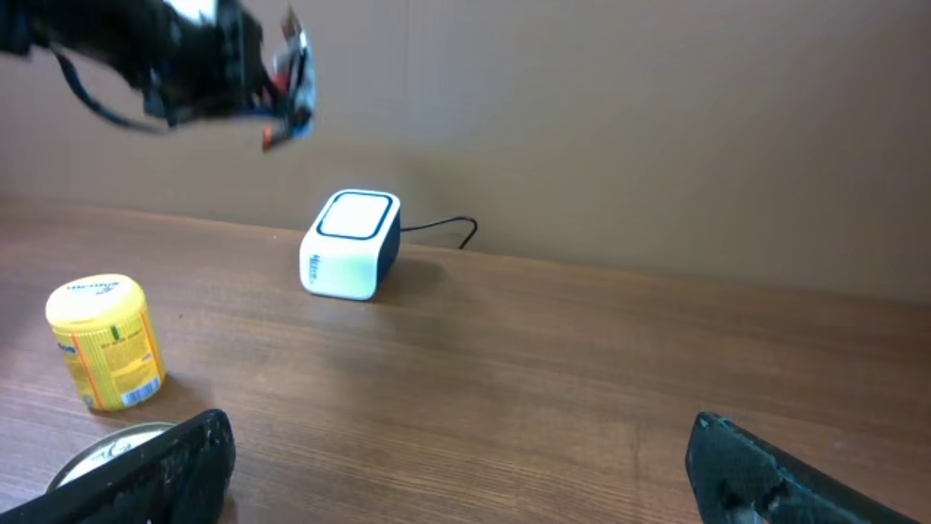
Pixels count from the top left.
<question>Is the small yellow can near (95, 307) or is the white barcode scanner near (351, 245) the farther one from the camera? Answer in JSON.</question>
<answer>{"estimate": "white barcode scanner"}</answer>
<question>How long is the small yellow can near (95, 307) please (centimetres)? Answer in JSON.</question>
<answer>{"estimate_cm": 10.2}</answer>
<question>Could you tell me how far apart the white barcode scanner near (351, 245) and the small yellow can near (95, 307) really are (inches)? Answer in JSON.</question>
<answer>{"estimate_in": 9.1}</answer>
